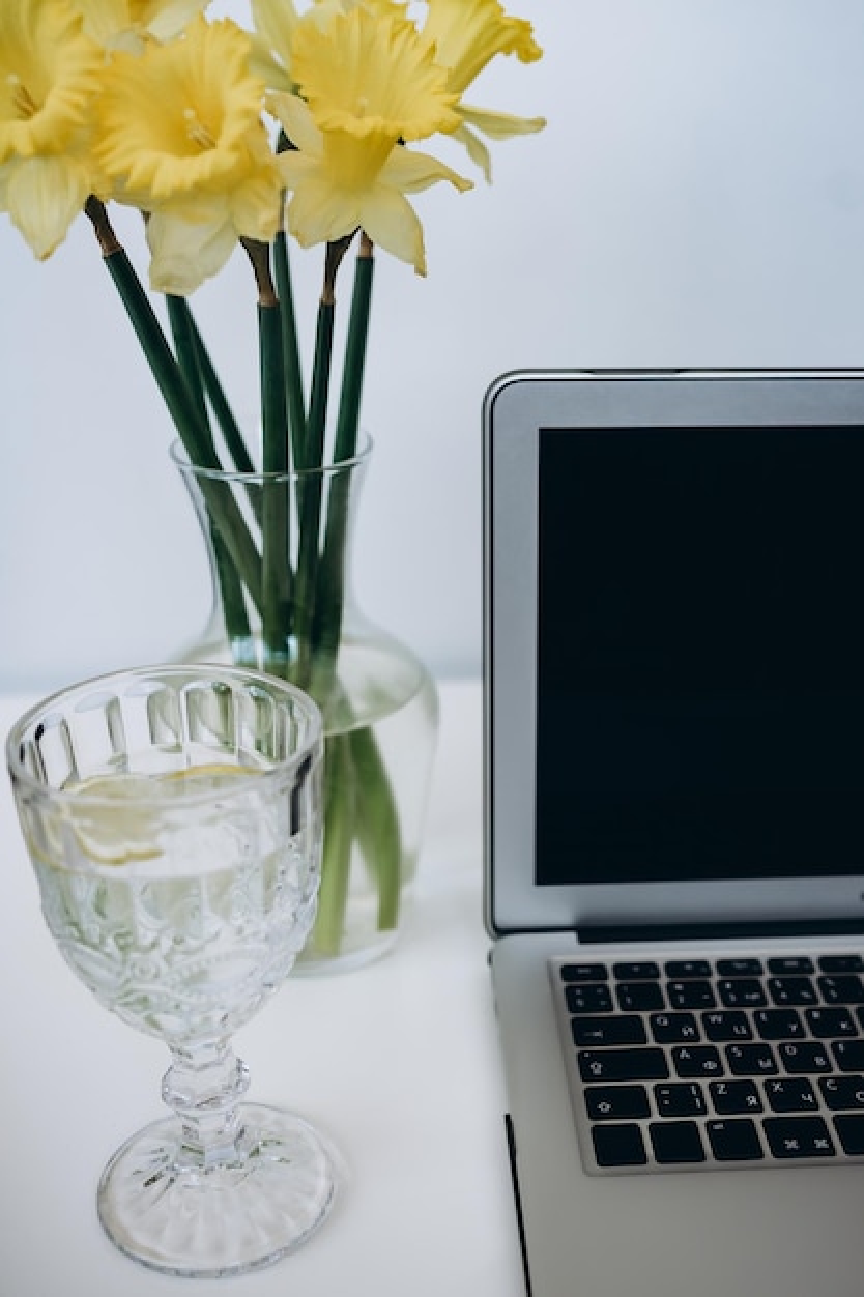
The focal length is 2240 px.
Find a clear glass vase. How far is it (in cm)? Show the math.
Location: (334, 670)
Endpoints: (264, 475), (392, 943)
Size in the image = sqrt((392 - 264)**2 + (943 - 475)**2) = 485 px
Physical size ~ 18.3 cm
Depth = focal length * physical size / size in the image = 2240 * 18.3 / 485 = 84.5 cm
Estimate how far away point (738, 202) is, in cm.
97.7
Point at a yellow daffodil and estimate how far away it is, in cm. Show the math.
Location: (191, 148)
Endpoints: (189, 25), (206, 276)
Size in the image = sqrt((206 - 189)**2 + (276 - 25)**2) = 252 px
Physical size ~ 7.9 cm
Depth = focal length * physical size / size in the image = 2240 * 7.9 / 252 = 70.2 cm
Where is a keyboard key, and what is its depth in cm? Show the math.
Location: (622, 1065)
Endpoints: (579, 1063), (668, 1068)
Size in the image = sqrt((668 - 579)**2 + (1068 - 1063)**2) = 89 px
Physical size ~ 3.1 cm
Depth = focal length * physical size / size in the image = 2240 * 3.1 / 89 = 78.0 cm
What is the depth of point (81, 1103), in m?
0.796
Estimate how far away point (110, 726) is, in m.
0.762
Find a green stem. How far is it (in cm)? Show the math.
Location: (342, 479)
Endpoints: (322, 686), (363, 239)
Size in the image = sqrt((363 - 322)**2 + (686 - 239)**2) = 449 px
Physical size ~ 16.4 cm
Depth = focal length * physical size / size in the image = 2240 * 16.4 / 449 = 81.8 cm
